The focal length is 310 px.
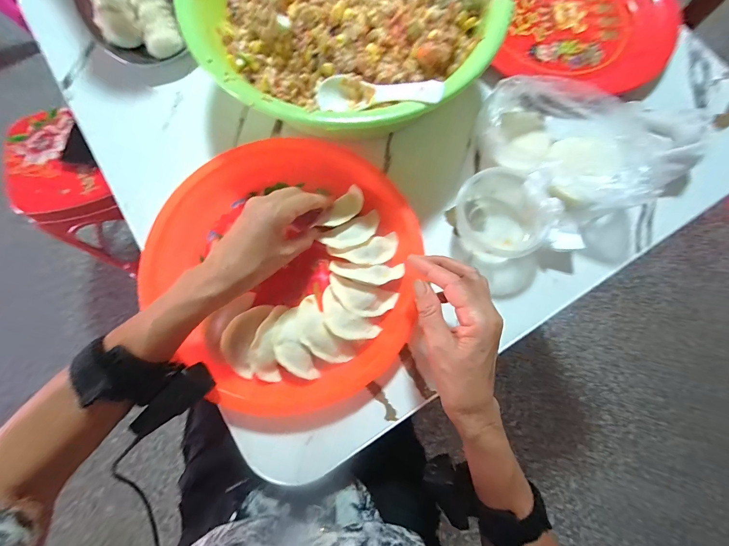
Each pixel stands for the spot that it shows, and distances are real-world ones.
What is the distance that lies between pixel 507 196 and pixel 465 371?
0.23 m

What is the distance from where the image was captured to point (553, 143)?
38.2cm

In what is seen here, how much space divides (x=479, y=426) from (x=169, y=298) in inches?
10.89

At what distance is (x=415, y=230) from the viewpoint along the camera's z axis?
0.35 meters

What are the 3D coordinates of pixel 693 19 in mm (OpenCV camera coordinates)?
(788, -608, 740)

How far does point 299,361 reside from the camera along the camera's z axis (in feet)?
1.04

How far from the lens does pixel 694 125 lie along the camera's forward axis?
364 millimetres

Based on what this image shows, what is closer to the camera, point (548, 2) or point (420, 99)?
point (420, 99)

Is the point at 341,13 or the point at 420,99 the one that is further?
the point at 341,13

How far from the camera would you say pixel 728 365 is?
1010 millimetres

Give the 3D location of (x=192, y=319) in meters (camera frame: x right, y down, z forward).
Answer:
(-0.148, 0.040, 0.265)

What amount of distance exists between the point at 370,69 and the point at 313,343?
290 mm

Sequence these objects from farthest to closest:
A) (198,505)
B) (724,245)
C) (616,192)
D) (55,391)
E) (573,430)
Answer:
(724,245)
(573,430)
(198,505)
(616,192)
(55,391)

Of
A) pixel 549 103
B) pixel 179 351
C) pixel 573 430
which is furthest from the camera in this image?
pixel 573 430

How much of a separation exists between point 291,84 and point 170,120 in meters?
0.17

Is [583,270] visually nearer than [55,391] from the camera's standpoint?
No

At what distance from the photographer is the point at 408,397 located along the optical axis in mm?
332

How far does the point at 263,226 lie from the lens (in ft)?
0.91

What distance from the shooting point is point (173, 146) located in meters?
0.41

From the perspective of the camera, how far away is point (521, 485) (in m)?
0.26

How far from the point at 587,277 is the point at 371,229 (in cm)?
25.8

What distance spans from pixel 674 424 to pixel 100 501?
164.6 centimetres

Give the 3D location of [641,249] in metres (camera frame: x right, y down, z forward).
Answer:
(0.332, -0.029, 0.370)
